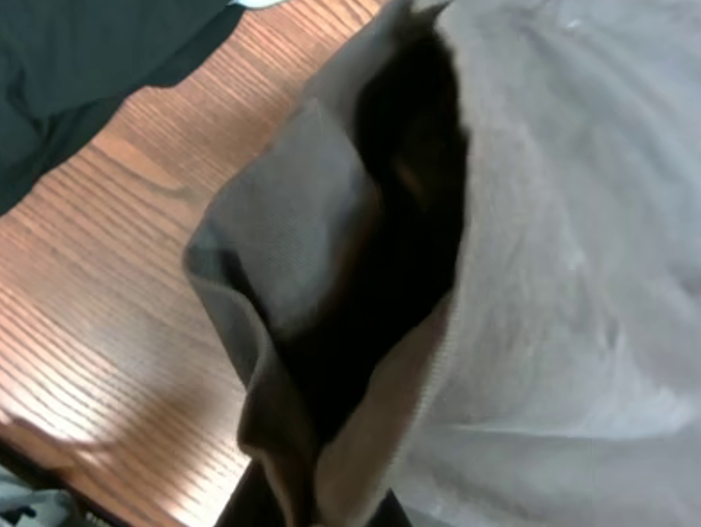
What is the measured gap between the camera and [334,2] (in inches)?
14.02

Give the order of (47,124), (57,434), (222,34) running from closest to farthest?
(47,124) < (222,34) < (57,434)

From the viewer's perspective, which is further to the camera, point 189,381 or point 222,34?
point 189,381

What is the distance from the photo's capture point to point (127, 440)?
1.228 ft

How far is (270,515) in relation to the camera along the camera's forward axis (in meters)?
0.065

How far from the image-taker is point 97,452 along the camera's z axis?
14.68 inches

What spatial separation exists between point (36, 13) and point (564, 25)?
1.025 feet

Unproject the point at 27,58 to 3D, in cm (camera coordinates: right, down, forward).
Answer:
(-17.6, -11.2, 30.3)

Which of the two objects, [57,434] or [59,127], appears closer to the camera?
[59,127]

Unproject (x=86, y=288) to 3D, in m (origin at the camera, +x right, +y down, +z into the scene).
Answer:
(-0.168, 0.016, 0.359)

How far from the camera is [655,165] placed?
1.244ft

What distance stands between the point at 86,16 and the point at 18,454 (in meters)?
0.273

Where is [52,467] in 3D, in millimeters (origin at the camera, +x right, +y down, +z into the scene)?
(-195, 133, 370)

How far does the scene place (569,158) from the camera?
369 mm

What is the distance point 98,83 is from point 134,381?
0.610ft

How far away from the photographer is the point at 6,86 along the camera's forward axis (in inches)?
11.98

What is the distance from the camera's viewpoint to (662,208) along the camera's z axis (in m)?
0.382

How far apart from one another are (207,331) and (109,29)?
0.188 meters

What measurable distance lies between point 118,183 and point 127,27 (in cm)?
9.4

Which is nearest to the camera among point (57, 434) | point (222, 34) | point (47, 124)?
point (47, 124)

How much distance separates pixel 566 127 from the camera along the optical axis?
0.370 meters

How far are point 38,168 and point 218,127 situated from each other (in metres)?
0.110

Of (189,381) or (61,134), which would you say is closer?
(61,134)
